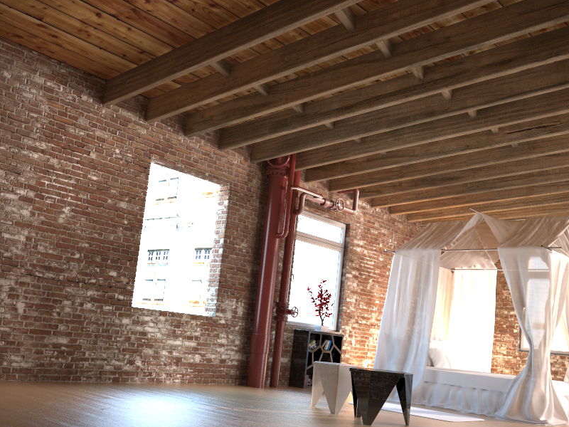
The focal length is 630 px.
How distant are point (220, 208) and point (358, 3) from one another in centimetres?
390

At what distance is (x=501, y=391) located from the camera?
7.58 m

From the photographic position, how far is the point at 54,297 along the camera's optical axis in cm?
664

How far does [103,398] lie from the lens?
5565 mm

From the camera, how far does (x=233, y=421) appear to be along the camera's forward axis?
4.89m

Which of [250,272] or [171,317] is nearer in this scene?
[171,317]

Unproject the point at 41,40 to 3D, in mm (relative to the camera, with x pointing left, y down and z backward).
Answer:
(2426, -1716, -6442)

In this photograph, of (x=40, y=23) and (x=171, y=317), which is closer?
(x=40, y=23)

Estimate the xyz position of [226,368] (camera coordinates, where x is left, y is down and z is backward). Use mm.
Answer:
(771, 2090, -8316)

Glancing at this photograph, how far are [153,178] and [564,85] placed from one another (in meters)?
24.4

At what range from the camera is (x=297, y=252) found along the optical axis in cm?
963

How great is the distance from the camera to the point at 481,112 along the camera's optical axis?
7229 millimetres

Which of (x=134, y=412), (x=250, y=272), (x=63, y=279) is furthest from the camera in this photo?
(x=250, y=272)

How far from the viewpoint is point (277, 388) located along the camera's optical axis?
8.57 m

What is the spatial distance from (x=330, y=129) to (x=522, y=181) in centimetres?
320

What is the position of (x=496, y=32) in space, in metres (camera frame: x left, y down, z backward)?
(-1.75, -1.49, -5.31)

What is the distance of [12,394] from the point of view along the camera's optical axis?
17.1 feet

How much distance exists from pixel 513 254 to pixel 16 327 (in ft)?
19.1

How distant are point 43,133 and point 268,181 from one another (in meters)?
3.36

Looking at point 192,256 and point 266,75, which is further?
point 192,256

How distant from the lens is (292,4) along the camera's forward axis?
534 cm

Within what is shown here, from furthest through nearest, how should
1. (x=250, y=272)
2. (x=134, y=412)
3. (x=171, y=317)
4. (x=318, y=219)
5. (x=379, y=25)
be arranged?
(x=318, y=219) → (x=250, y=272) → (x=171, y=317) → (x=379, y=25) → (x=134, y=412)

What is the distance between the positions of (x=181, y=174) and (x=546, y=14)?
76.9 ft
